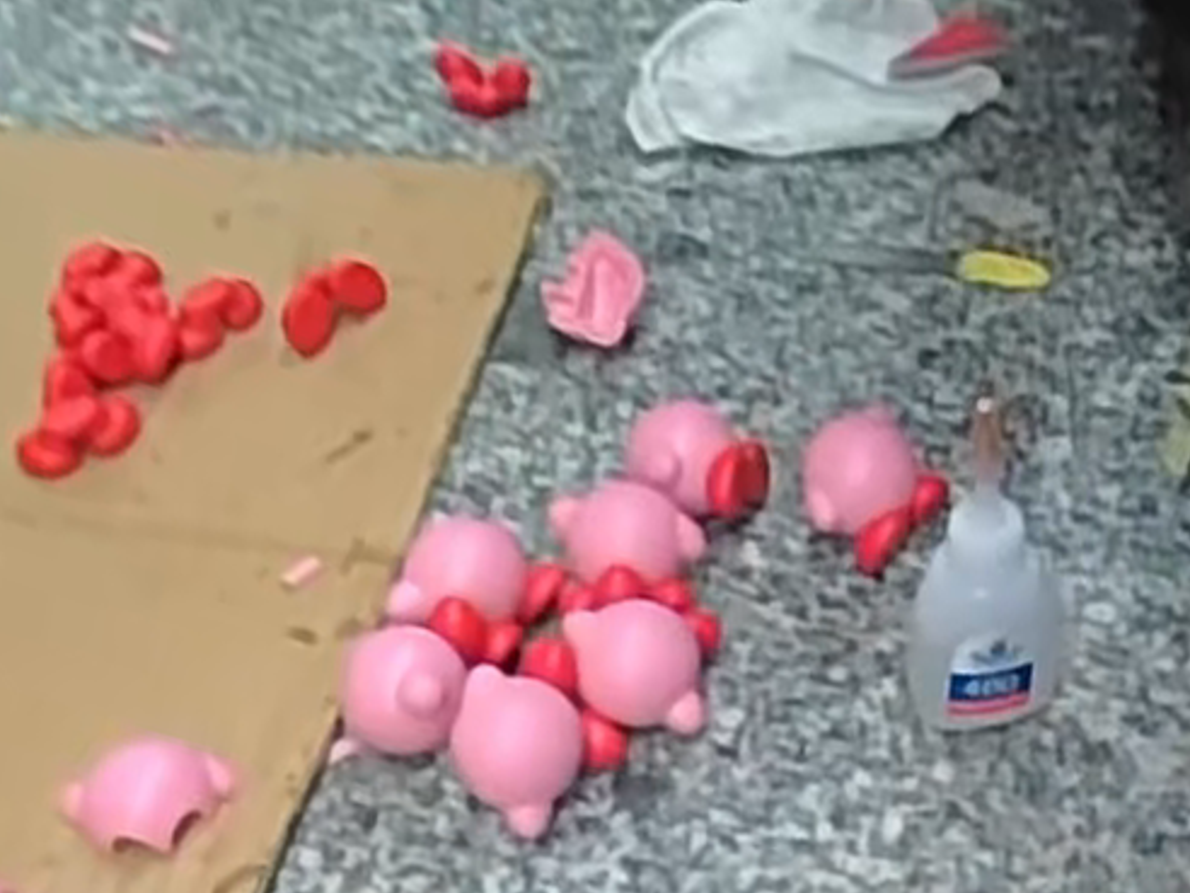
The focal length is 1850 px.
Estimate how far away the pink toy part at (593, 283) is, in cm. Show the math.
Edge pixels: (634, 251), (561, 337)
Actual size: about 3.2 cm
Apparent size = sqrt((634 - 561)^2 + (337 - 251)^2) = 113 px
Depth = focal length * actual size / apparent size = 1850 * 3.2 / 113 = 52.4 cm
